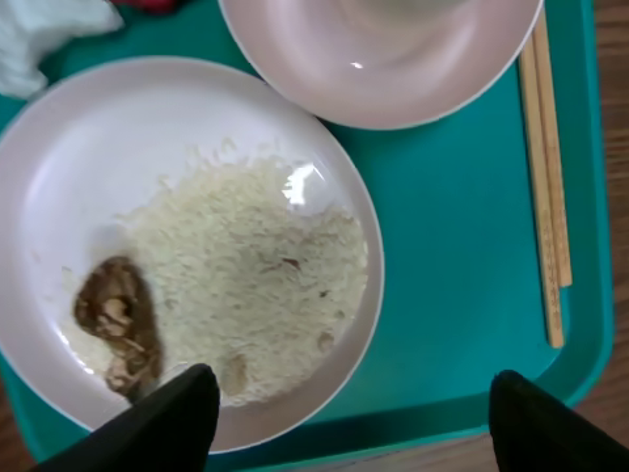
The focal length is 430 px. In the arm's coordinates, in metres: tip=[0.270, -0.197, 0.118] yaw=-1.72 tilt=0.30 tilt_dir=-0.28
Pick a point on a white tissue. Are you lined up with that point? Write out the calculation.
White tissue: at (16, 30)
Spot straight below the gripper: (344, 269)
Gap right in the picture ≈ -0.138 m
Gap up in the picture ≈ 0.105 m
Picture right, in the arm's axes = (cos(yaw), sin(yaw)) = (cos(-1.72), sin(-1.72)) = (-0.149, -0.989)
Picture up, in the arm's axes = (-sin(yaw), cos(yaw)) = (0.989, -0.149)
Move = gap right × picture right + gap up × picture up = -0.138 × (-0.149, -0.989) + 0.105 × (0.989, -0.149) = (0.124, 0.121) m
Target = tip + move = (0.270, -0.197) + (0.124, 0.121) = (0.394, -0.076) m
Length of the move = √(0.124² + 0.121²) = 0.173 m
Lined up (within 0.02 m)? 0.173 ≥ 0.02, so no
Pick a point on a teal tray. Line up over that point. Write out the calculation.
Teal tray: at (443, 169)
Spot straight below the gripper: (344, 269)
Gap right in the picture ≈ 0.048 m
Gap up in the picture ≈ 0.049 m
Picture right, in the arm's axes = (cos(yaw), sin(yaw)) = (cos(-1.72), sin(-1.72)) = (-0.149, -0.989)
Picture up, in the arm's axes = (-sin(yaw), cos(yaw)) = (0.989, -0.149)
Move = gap right × picture right + gap up × picture up = 0.048 × (-0.149, -0.989) + 0.049 × (0.989, -0.149) = (0.041, -0.055) m
Target = tip + move = (0.270, -0.197) + (0.041, -0.055) = (0.311, -0.252) m
Length of the move = √(0.041² + (-0.055)²) = 0.069 m
Lined up already (within 0.02 m)? 0.069 ≥ 0.02, so no
